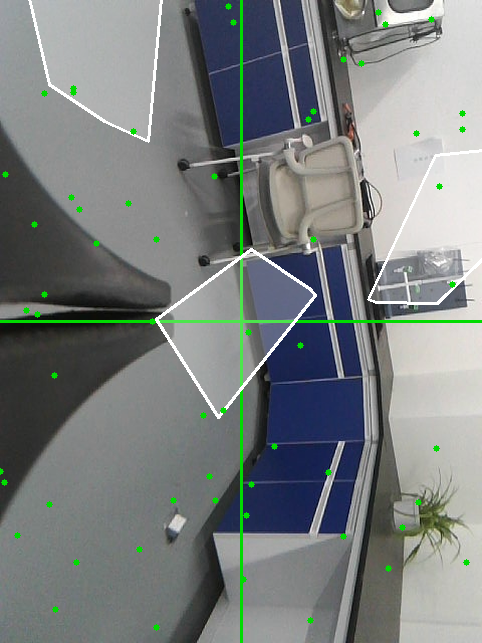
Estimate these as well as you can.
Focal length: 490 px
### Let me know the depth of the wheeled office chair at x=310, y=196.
~2.3 m

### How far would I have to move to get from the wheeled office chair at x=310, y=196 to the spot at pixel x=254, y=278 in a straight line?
~0.8 m

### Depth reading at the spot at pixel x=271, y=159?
~2.4 m

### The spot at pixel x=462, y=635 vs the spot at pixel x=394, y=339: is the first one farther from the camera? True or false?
false

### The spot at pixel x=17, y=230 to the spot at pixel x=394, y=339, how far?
~3.5 m

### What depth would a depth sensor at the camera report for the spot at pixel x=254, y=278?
~2.9 m

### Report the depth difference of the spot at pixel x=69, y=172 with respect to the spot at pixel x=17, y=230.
~1.6 m

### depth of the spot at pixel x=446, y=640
~2.1 m

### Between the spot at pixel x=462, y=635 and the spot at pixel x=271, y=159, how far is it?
~2.3 m

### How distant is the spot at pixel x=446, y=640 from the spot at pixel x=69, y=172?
~2.3 m

